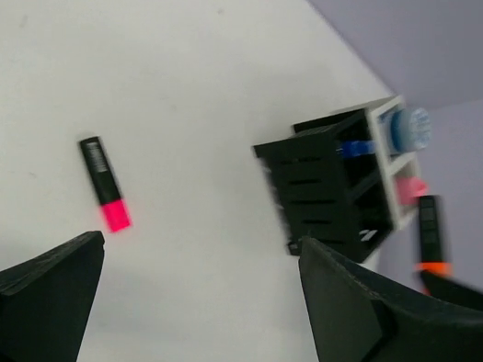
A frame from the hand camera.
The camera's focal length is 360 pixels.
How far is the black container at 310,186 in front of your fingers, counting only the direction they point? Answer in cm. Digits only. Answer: 24.7
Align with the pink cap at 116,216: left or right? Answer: left
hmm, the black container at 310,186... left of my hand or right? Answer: right
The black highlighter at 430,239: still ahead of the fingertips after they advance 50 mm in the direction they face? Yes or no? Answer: yes
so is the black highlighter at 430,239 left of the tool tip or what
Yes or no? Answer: no
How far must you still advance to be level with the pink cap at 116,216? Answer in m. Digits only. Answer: 0.156
